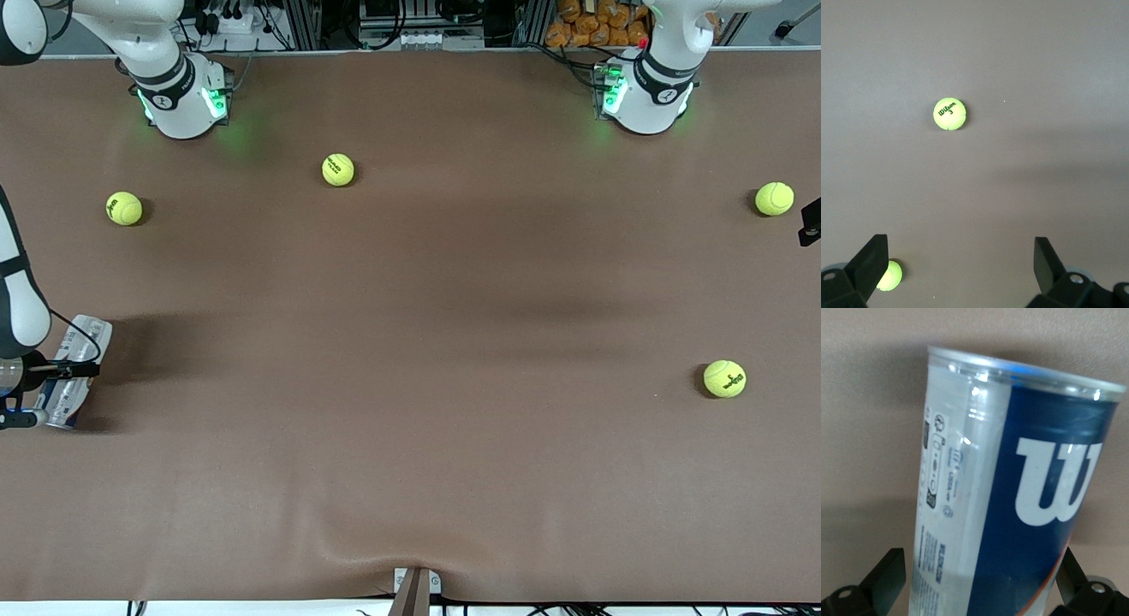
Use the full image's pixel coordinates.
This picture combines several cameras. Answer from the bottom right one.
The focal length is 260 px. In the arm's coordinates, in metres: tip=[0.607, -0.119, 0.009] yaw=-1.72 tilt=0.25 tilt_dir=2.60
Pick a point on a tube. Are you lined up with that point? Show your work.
Tube: pixel (980, 577)
Going straight down, the gripper lands at: (982, 542)
Error right in the image ≈ 0.008 m
Error up in the image ≈ 0.032 m (measured in the arm's xy plane; from this camera angle, the point appears below the landing spot)
Image right, in the arm's axes = (cos(yaw), sin(yaw)) = (cos(-1.72), sin(-1.72)) = (-0.149, -0.989)
Image up, in the arm's axes = (-sin(yaw), cos(yaw)) = (0.989, -0.149)
Move = error right × image right + error up × image up = 0.008 × (-0.149, -0.989) + 0.032 × (0.989, -0.149) = (0.030, -0.013) m
Goal = tip + move = (0.607, -0.119) + (0.030, -0.013) = (0.637, -0.132) m
Length of the move = √(0.030² + (-0.013)²) = 0.033 m
Lined up (within 0.02 m)? 0.033 ≥ 0.02, so no
